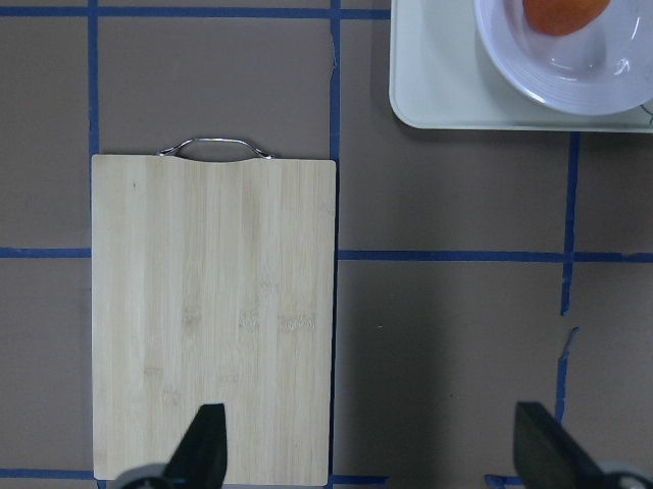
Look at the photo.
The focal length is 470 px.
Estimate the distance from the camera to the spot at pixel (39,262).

47.9 cm, roughly.

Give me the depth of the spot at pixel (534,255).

It's 48.1 cm away.

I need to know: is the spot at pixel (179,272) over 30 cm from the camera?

yes

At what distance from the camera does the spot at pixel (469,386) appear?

About 48.8 cm.

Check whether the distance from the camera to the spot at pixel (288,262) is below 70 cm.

yes

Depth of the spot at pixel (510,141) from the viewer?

About 47.5 cm from the camera.

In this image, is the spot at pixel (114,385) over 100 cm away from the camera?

no

